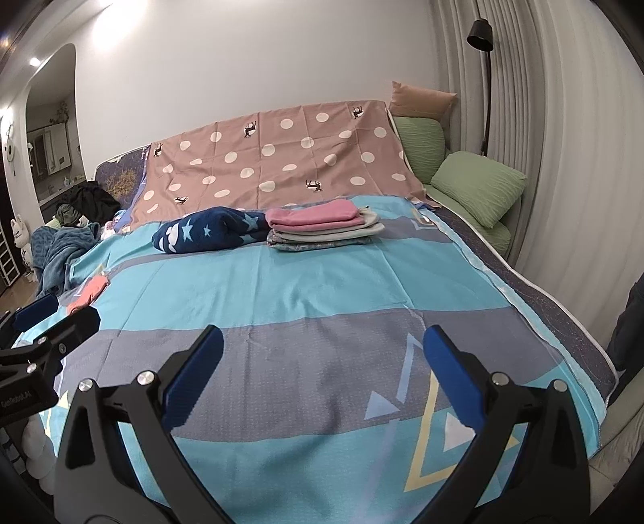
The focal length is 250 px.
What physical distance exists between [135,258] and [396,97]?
1478 mm

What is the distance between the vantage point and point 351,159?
1144mm

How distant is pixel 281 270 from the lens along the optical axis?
0.441 metres

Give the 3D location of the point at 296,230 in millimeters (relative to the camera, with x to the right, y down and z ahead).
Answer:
(-51, -48, 474)

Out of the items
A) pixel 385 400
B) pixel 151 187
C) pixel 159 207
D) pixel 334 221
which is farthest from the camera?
pixel 151 187

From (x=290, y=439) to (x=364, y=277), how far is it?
0.925ft

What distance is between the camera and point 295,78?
116.5cm

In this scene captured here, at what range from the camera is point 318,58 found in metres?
1.122

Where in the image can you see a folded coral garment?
[88,296]

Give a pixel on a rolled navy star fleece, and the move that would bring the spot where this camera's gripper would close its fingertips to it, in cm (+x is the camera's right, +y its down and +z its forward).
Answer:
(205,229), offset (-26.6, -9.5, 38.6)

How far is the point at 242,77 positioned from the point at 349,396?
1566mm

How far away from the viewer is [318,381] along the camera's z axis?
246mm

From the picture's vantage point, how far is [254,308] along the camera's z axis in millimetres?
359

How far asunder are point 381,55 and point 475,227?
1205 millimetres

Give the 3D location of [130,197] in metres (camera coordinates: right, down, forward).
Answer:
(-1.120, -0.338, 1.087)

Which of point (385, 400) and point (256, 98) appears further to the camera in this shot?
point (256, 98)

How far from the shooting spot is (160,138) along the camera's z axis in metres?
1.186

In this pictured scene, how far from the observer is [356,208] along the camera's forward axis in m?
0.507

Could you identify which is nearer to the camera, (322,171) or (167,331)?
(167,331)
